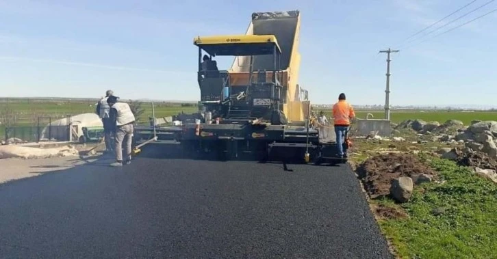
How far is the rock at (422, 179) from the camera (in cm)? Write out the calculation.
Edges: (412, 180), (431, 176)
Physical span ≈ 33.6 cm
Span in the image = sqrt((431 - 412)^2 + (180 - 176)^2) = 19 px
Focal length ≈ 450 px
Depth = focal length * physical span / span in the image = 450 * 33.6 / 19 = 795.8 cm
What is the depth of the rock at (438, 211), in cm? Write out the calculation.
Edges: (431, 212), (445, 210)
Physical span ≈ 18.3 cm
Span in the image = sqrt((445 - 431)^2 + (212 - 210)^2) = 14 px
Depth = focal length * physical span / span in the image = 450 * 18.3 / 14 = 588.2 cm
